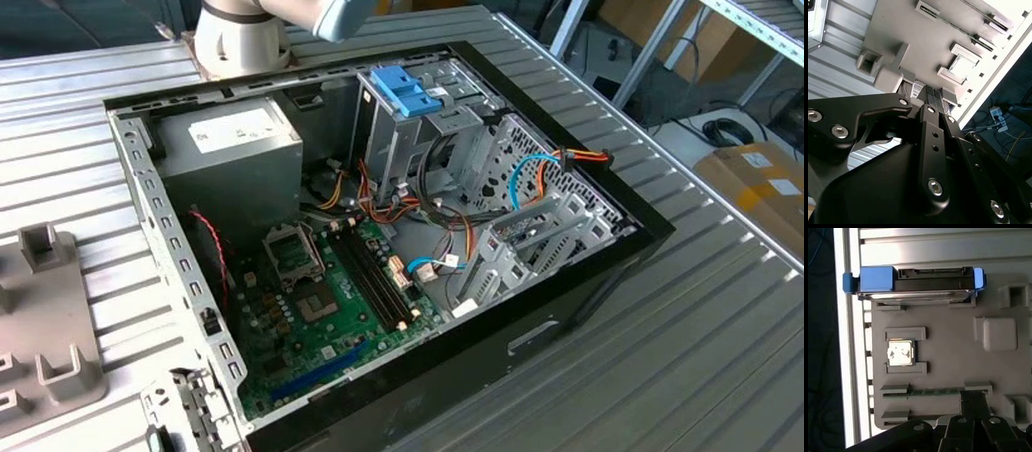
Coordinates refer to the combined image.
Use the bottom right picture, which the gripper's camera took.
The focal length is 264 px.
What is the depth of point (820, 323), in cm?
116.3
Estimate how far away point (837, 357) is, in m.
1.160
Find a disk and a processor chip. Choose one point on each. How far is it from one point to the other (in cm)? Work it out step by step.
Disk: pixel (913, 281), depth ≈ 21.7 cm
Processor chip: pixel (900, 353), depth ≈ 34.8 cm
Gap across the image ≈ 9.2 cm
Depth gap = 34.8 - 21.7 = 13.1 cm
Distance = √(gap across the image² + depth gap²) = √(9.2² + 13.1²) = 16.0 cm
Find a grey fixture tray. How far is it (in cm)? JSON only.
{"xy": [951, 340], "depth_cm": 36.2}
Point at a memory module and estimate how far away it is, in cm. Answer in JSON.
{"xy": [931, 391], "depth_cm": 35.1}
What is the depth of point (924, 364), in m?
0.350
